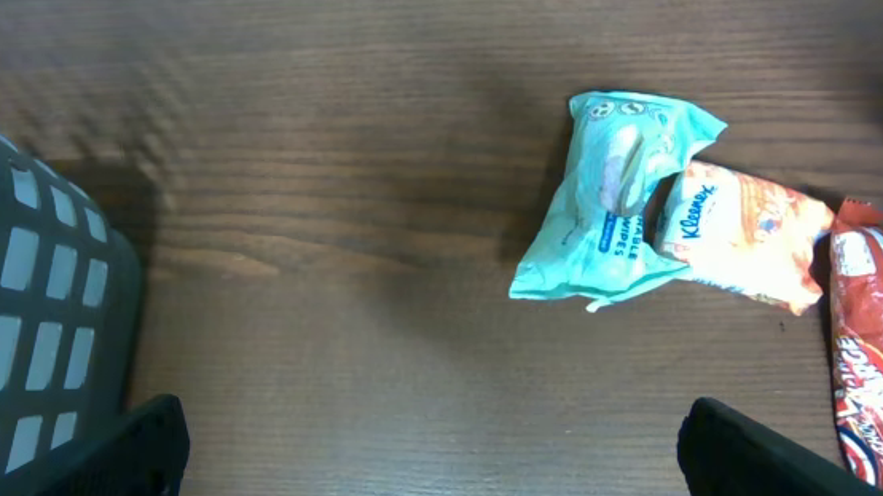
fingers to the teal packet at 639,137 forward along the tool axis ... 166 mm.
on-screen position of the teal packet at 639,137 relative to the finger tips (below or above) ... Above.
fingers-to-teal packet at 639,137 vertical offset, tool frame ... 11 mm up.
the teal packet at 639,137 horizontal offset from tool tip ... 99 mm to the right.
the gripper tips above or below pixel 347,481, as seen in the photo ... Above.
